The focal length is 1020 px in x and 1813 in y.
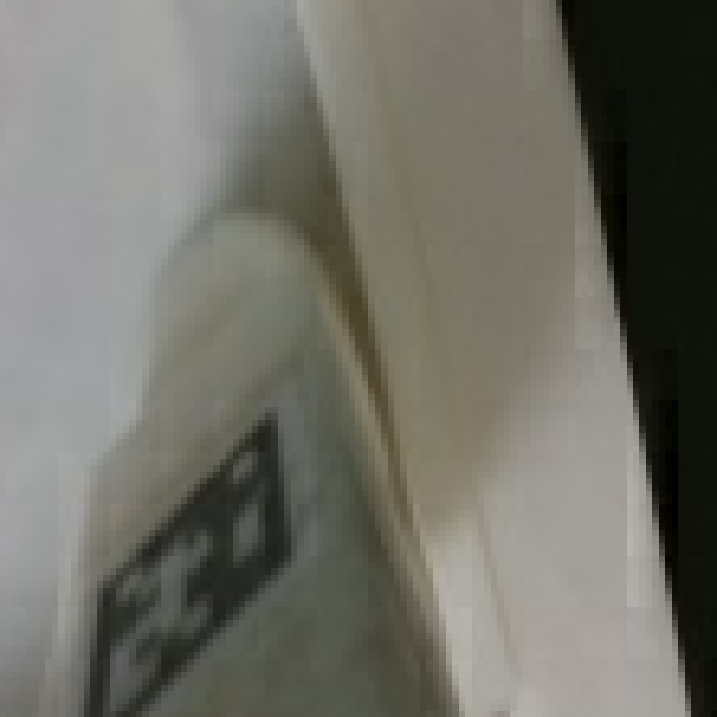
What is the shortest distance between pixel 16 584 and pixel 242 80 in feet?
0.179

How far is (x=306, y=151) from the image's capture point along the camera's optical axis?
147 millimetres

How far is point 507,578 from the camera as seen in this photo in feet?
0.437

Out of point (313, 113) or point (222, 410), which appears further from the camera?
point (313, 113)

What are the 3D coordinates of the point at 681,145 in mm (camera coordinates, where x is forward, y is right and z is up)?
(158, 47, 18)

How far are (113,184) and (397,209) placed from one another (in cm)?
4.4

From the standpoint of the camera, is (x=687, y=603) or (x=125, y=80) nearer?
(x=125, y=80)

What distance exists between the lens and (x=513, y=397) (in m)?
0.130

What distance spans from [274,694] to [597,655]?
0.240 feet

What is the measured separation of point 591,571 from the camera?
135mm

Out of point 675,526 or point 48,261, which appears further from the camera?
point 675,526

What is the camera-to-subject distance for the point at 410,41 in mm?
121

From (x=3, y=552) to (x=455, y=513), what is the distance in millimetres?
68

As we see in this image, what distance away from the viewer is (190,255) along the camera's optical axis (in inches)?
5.67

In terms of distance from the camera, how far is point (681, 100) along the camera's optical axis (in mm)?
157

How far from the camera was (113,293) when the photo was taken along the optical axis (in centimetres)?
14.5

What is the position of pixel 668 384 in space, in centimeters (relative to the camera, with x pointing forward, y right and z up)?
(16.4, 4.7, -0.2)

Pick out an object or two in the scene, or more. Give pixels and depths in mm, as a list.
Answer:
- leg (235,578): 86 mm
